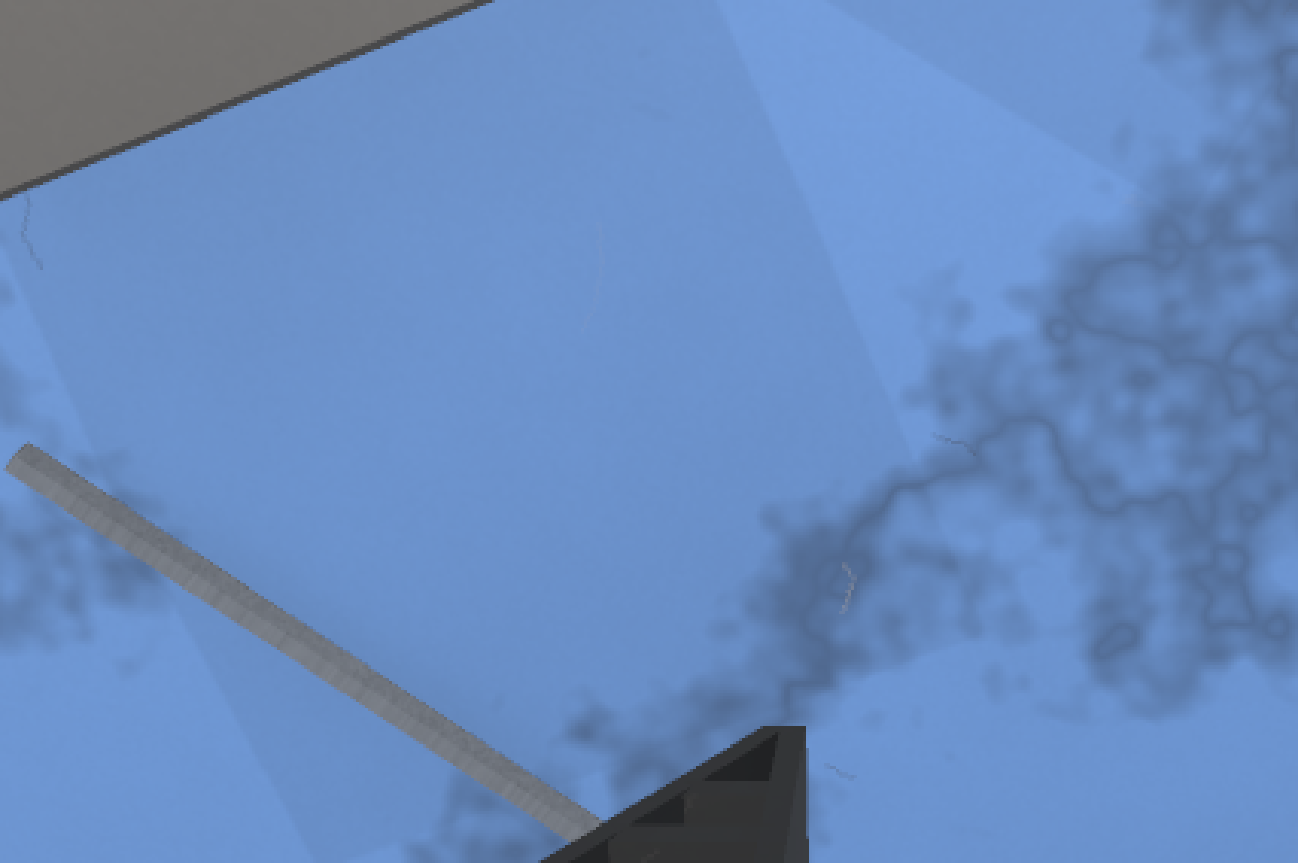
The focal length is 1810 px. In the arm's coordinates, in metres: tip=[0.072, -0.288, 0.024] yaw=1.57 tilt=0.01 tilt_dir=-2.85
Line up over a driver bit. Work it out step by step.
Driver bit: at (299, 642)
Where the gripper would land: (1039, 602)
Gap right in the image ≈ -0.068 m
Gap up in the image ≈ -0.003 m
Image right, in the arm's axes = (cos(yaw), sin(yaw)) = (cos(1.57), sin(1.57)) = (0.001, 1.000)
Image up, in the arm's axes = (-sin(yaw), cos(yaw)) = (-1.000, 0.001)
Move = gap right × image right + gap up × image up = -0.068 × (0.001, 1.000) + (-0.003) × (-1.000, 0.001) = (0.003, -0.068) m
New position = tip + move = (0.072, -0.288) + (0.003, -0.068) = (0.075, -0.356) m
Distance to move = √(0.003² + (-0.068)²) = 0.068 m
Lined up before moving (within 0.02 m)? 0.068 ≥ 0.02, so no
